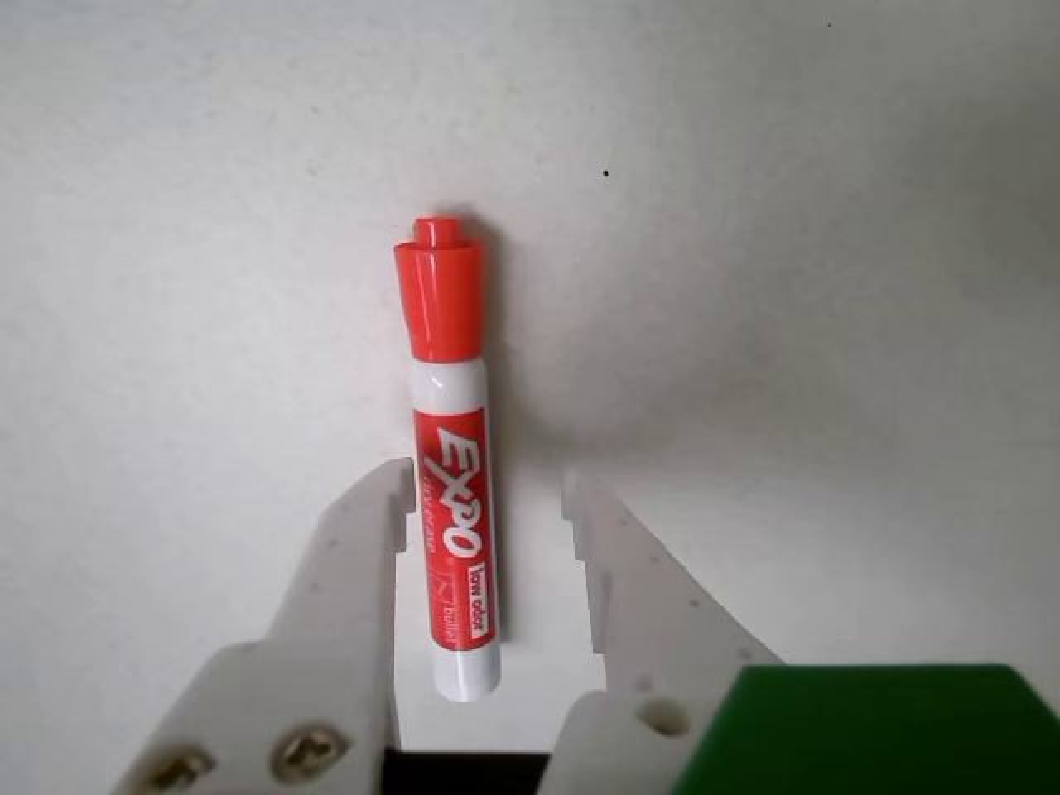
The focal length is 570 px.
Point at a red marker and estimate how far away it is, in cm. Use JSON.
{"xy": [439, 265], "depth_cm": 12.0}
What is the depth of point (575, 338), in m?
0.145
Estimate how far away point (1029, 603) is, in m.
0.199
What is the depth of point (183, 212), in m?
0.125
